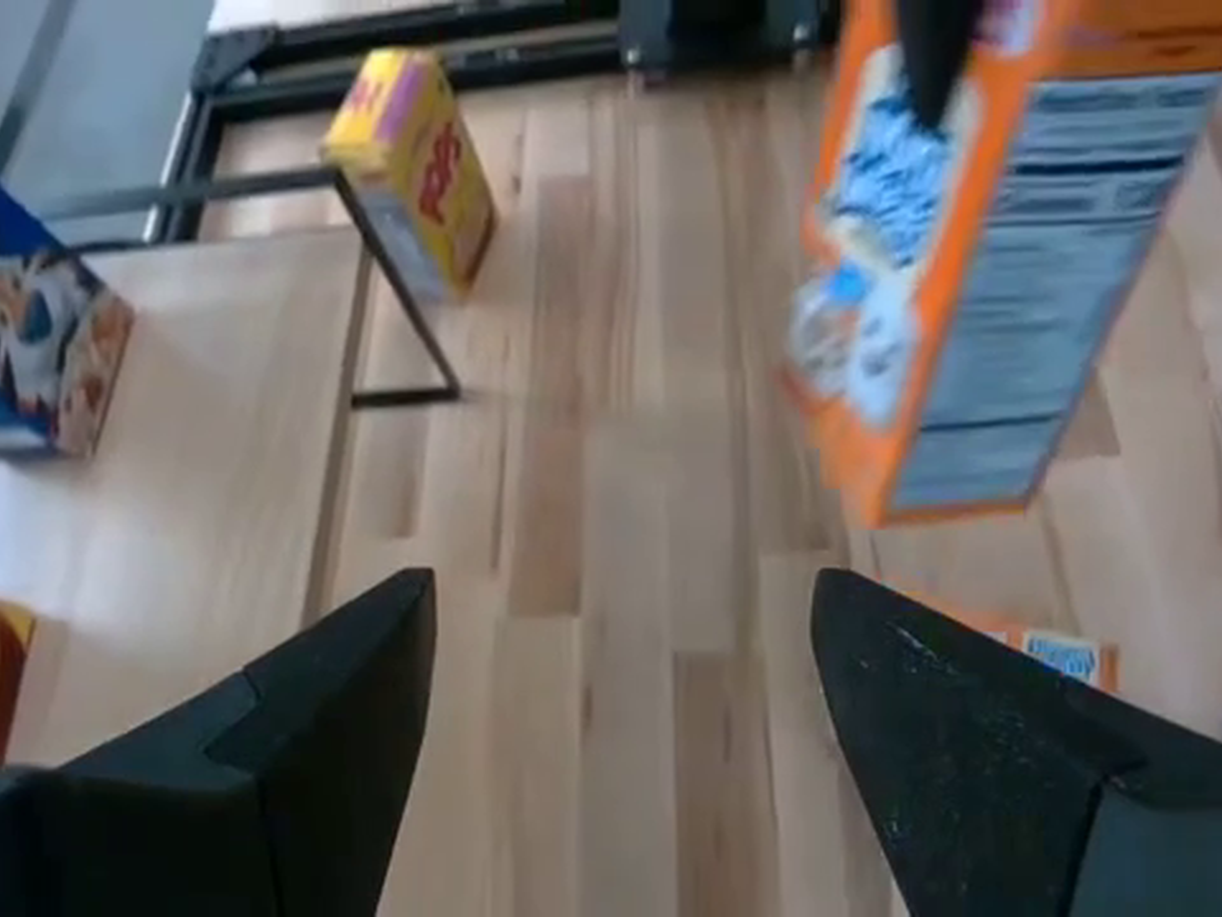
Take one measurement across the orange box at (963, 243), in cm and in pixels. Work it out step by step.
Actual size ≈ 7.6 cm
Opposite edges: (809, 214), (1134, 276)
Apparent size = √((1134 − 809)² + (276 − 214)²) = 331 px
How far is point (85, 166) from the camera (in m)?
1.961
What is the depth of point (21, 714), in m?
0.283
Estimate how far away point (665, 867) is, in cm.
36.0
